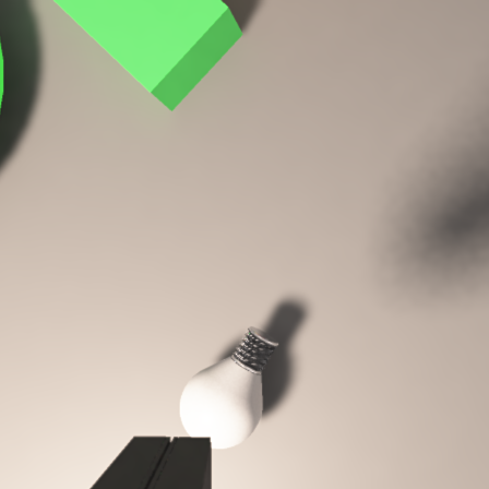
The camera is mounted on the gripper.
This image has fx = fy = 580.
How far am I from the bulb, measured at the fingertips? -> ~7.8 cm.
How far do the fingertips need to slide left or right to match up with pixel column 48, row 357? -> 8.2 cm left.
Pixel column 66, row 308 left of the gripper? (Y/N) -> Y.
